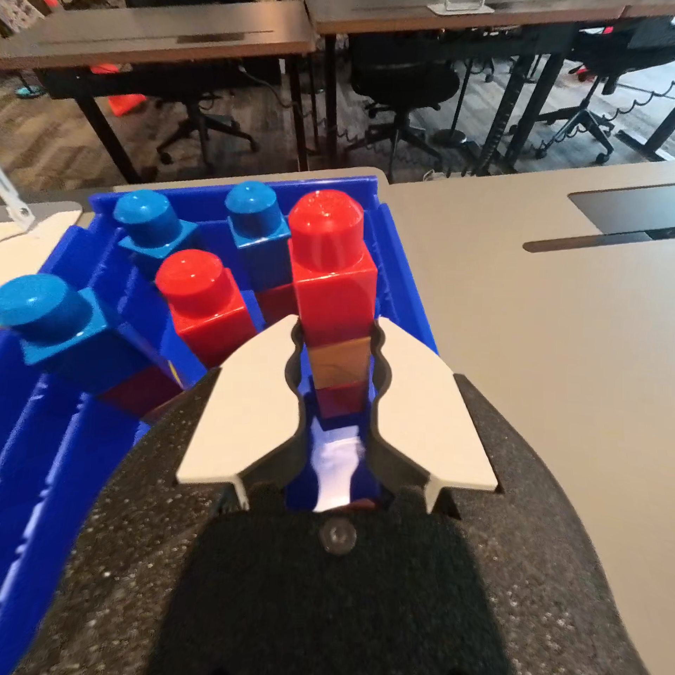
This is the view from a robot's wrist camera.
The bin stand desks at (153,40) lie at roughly 109.9cm from the camera.
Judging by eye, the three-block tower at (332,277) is 10.0cm from the camera.
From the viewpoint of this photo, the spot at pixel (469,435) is 7.1cm away.
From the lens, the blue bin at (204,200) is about 21.7cm away.
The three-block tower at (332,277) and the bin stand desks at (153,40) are 167.1cm apart.
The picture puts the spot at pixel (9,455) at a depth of 13.7cm.
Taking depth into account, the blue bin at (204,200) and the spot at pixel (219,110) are 307.6cm apart.
